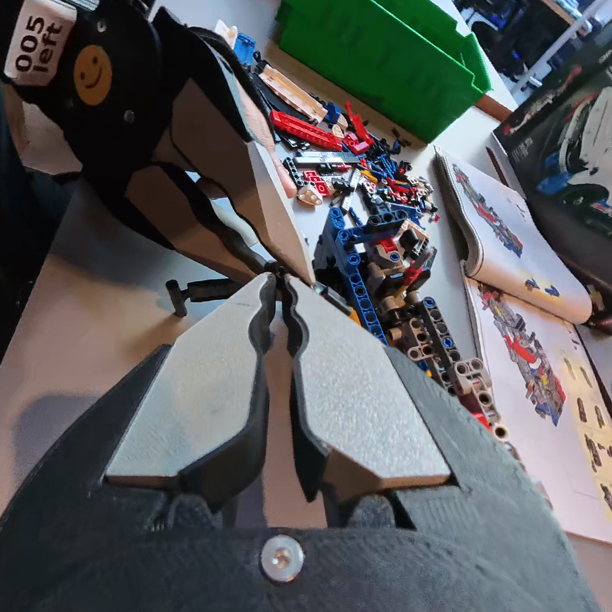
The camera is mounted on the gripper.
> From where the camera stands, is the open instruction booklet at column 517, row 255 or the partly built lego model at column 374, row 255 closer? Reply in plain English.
I'd say the partly built lego model.
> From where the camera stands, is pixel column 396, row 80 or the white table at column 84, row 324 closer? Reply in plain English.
I'd say the white table at column 84, row 324.
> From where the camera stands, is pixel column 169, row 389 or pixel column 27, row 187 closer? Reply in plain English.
I'd say pixel column 169, row 389.
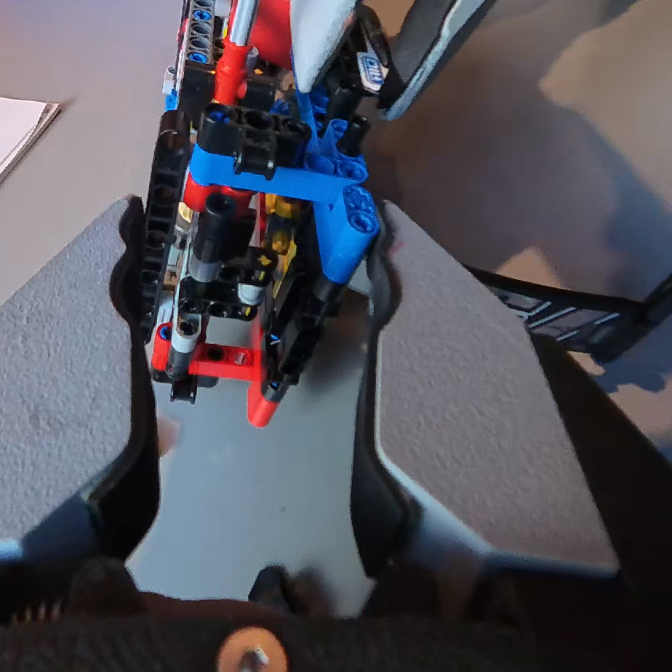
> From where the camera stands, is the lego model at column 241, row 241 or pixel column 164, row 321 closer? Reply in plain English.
I'd say the lego model at column 241, row 241.
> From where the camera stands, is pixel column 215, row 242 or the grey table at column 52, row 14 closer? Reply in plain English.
I'd say pixel column 215, row 242.
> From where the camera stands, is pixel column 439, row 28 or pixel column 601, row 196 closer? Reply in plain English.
I'd say pixel column 439, row 28.
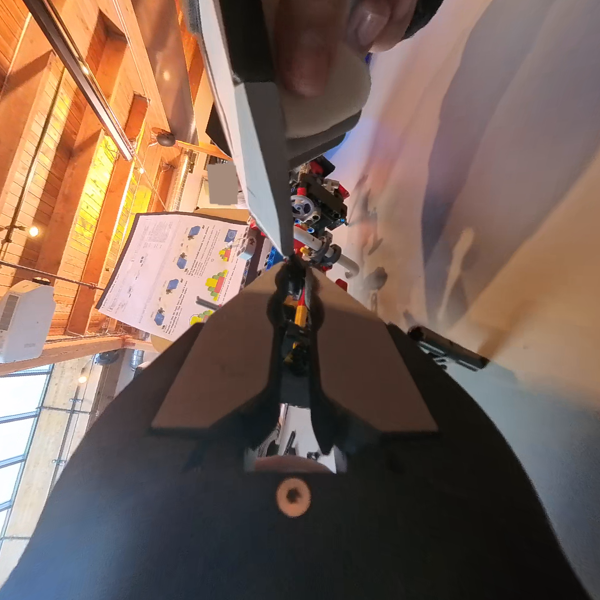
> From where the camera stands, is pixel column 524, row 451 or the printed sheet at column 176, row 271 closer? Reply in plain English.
I'd say pixel column 524, row 451.
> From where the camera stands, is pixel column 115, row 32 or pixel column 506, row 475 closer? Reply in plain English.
I'd say pixel column 506, row 475.
